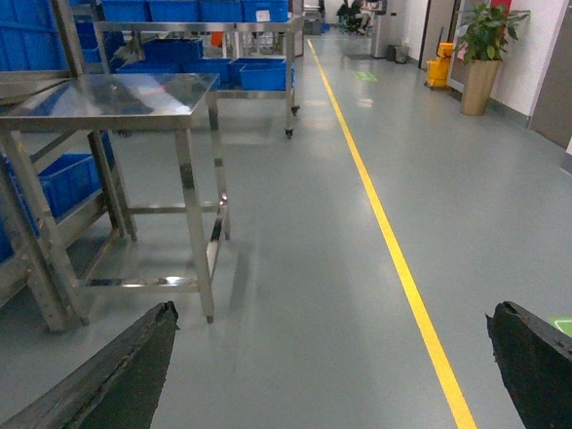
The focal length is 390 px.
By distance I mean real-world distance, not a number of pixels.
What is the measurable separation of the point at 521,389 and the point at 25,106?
4.590ft

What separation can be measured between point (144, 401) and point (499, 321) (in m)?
0.086

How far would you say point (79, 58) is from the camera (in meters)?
1.559

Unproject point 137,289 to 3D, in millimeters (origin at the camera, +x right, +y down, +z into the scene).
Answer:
(-511, 258, 1359)

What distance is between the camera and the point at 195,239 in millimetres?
1268

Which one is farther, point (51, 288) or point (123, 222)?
point (123, 222)

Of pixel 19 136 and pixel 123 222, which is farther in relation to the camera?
pixel 123 222

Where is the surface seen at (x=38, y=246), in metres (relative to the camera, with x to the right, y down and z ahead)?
(-0.794, 0.102, 1.271)

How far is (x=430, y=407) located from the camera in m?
1.146

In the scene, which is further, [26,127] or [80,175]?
[80,175]

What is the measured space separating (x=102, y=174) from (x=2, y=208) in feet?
2.147

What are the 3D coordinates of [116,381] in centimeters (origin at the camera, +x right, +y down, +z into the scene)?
(-3.1, 3.1, 7.2)

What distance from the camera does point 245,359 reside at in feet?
4.298

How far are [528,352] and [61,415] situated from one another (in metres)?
0.092

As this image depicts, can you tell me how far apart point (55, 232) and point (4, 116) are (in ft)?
1.251

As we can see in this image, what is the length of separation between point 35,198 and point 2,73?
1.316ft

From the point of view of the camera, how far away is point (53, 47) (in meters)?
1.534

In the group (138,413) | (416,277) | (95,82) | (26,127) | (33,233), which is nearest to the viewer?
(138,413)

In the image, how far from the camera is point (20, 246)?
122.4 cm

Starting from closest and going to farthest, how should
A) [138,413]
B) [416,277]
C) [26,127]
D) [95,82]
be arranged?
[138,413]
[26,127]
[95,82]
[416,277]

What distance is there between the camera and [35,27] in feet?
4.706

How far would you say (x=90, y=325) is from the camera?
1.461 m

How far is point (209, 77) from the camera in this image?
5.026ft
